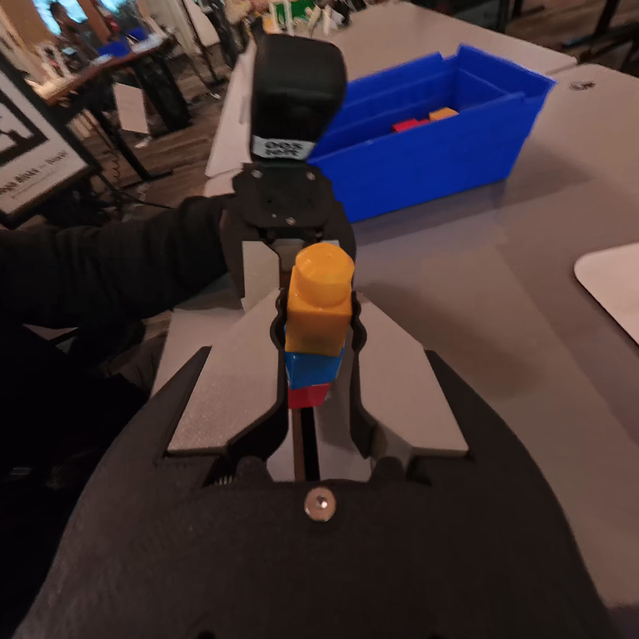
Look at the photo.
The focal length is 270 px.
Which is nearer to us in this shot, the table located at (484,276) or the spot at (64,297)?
The table located at (484,276) is closer to the camera.
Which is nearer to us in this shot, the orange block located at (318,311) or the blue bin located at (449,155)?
The orange block is closer to the camera.
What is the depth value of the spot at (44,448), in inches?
Roughly 12.8 in.
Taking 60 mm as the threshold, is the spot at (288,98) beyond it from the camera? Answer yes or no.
yes
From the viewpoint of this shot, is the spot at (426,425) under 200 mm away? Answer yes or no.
yes
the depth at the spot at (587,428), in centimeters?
It's roughly 19.1 cm from the lens.
